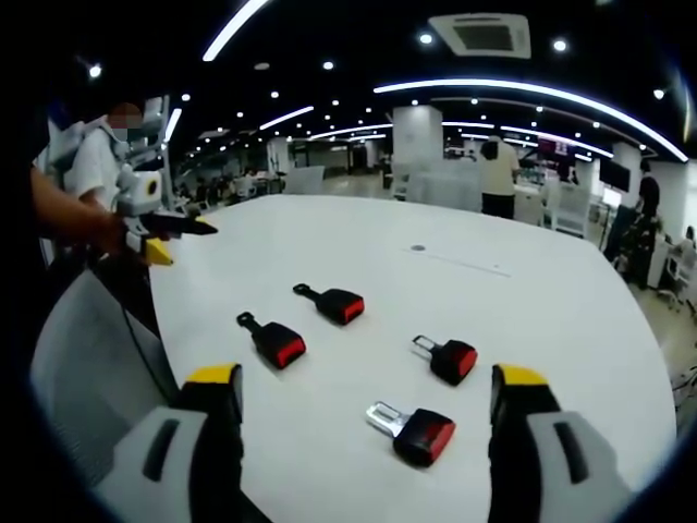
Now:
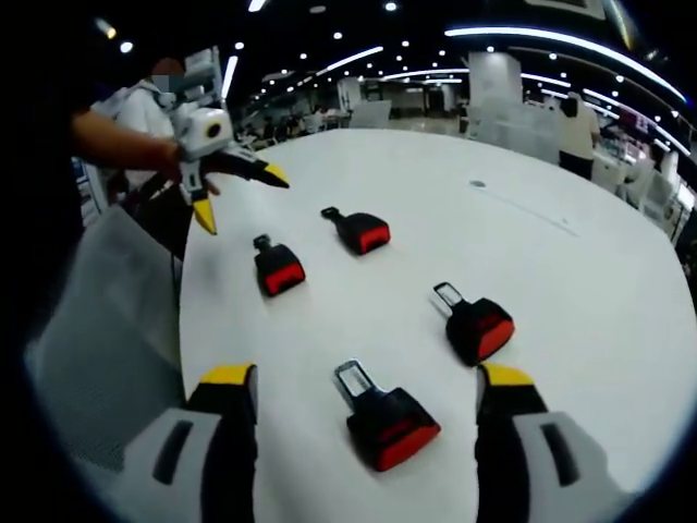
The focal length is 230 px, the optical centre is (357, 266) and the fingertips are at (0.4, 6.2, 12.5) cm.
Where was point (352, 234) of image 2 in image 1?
[333, 309]
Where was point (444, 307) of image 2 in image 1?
[425, 353]
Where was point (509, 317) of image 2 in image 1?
[472, 348]
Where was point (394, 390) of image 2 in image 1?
[416, 411]
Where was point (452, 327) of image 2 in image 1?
[435, 364]
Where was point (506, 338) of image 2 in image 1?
[473, 361]
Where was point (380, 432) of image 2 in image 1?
[418, 439]
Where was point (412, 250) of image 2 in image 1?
[384, 314]
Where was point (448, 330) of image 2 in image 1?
[432, 367]
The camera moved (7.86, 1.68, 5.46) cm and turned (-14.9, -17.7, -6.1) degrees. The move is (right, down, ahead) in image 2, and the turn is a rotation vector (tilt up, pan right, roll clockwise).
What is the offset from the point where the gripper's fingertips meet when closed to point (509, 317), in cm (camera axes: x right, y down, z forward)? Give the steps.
Same point in image 1: (472, 348)
Lens distortion: too large to triangulate
Estimated depth ≈ 15.6 cm
Right of the camera ≈ 12.5 cm
Down from the camera ≈ 4.2 cm
From the fingertips = (right, down, depth) - fingertips = (12.5, 4.2, 15.6) - (0.4, 6.2, 12.5) = (12.1, -2.0, 3.1) cm
If I closed now, would that point be between the fingertips? no
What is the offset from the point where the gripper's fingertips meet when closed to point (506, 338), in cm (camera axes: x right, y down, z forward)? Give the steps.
Same point in image 1: (473, 361)
Lens distortion: large, but it mostly cancels out here
Without the rotation = (473, 361) rotated by (14.9, 17.7, 6.1) degrees = (556, 326)
Parallax in x = 556 - 506 = 50 px
Pixels from centre = 556 - 357 = 199 px
Depth = (focal length × move right - pixels from centre × move ahead) / parallax = (230 × 7.86 - 199 × 5.46) / 50 = (1807.8 - 1086.54) / 50 = 721.26 / 50 = 14.4 cm
Right of the camera ≈ 11.6 cm
Down from the camera ≈ 5.6 cm
From the fingertips = (right, down, depth) - fingertips = (11.6, 5.6, 14.4) - (0.4, 6.2, 12.5) = (11.2, -0.6, 1.9) cm
If I closed now, would that point be between the fingertips? no
